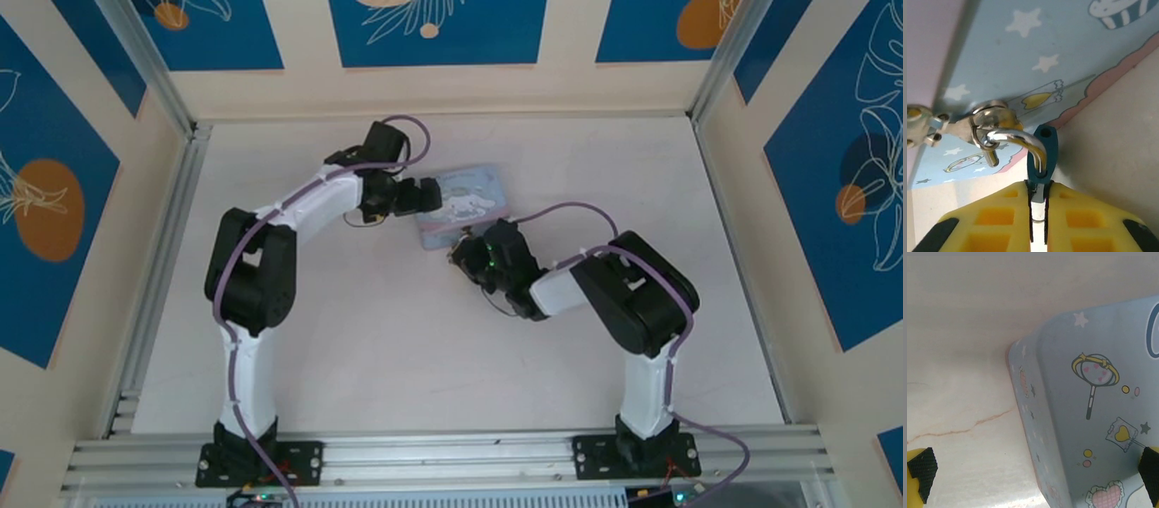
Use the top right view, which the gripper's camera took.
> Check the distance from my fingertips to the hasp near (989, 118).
about 1.8 inches
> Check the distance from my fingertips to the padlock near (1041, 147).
about 1.2 inches
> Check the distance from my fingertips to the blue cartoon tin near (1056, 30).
about 2.7 inches
